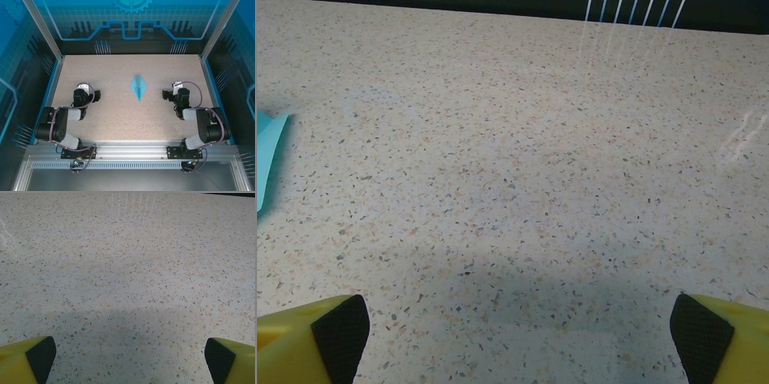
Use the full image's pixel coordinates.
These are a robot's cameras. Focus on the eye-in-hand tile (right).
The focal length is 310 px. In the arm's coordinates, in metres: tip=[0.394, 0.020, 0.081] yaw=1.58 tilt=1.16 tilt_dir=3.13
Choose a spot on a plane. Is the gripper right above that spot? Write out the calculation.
Plane: at (266, 156)
Where the gripper would land: (510, 365)
Offset right in the image ~ -0.176 m
Offset up in the image ~ 0.132 m
Image right, in the arm's axes = (cos(yaw), sin(yaw)) = (cos(1.58), sin(1.58)) = (-0.009, 1.000)
Image up, in the arm's axes = (-sin(yaw), cos(yaw)) = (-1.000, -0.009)
Move = offset right * image right + offset up * image up = -0.176 * (-0.009, 1.000) + 0.132 * (-1.000, -0.009) = (-0.130, -0.177) m
New position = tip + move = (0.394, 0.020) + (-0.130, -0.177) = (0.264, -0.157) m
Distance to move = sqrt((-0.130)**2 + (-0.177)**2) = 0.220 m
Lined up (within 0.02 m)? 0.220 >= 0.02, so no
